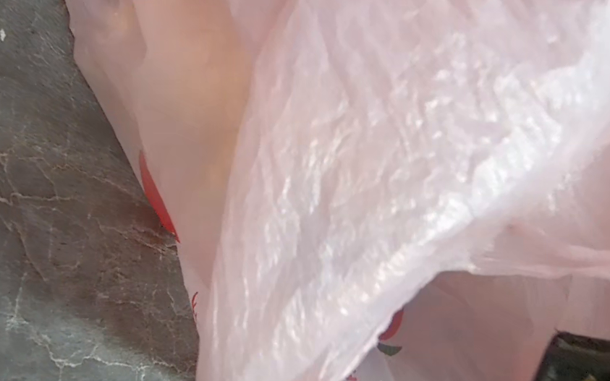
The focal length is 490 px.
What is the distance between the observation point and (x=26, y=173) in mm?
210

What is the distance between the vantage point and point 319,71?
70 mm

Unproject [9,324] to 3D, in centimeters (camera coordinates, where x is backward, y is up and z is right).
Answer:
(-19.0, -5.1, -12.1)

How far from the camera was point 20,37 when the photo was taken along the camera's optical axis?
225 mm

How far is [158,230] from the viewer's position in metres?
0.25

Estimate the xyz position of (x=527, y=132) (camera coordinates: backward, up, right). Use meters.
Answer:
(-0.076, 0.008, 0.033)

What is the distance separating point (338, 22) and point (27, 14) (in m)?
0.22

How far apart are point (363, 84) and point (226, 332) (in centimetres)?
4.8

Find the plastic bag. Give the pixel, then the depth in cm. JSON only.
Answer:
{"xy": [477, 51], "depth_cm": 7.3}

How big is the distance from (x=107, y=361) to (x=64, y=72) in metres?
0.13

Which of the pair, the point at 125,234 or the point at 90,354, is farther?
the point at 125,234

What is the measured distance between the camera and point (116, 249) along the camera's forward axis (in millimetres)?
233

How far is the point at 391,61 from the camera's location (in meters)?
0.07

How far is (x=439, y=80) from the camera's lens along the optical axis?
73mm

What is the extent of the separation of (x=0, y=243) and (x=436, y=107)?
7.59 inches

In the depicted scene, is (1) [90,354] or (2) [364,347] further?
(1) [90,354]

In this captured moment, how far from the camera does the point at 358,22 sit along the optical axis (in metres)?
0.07
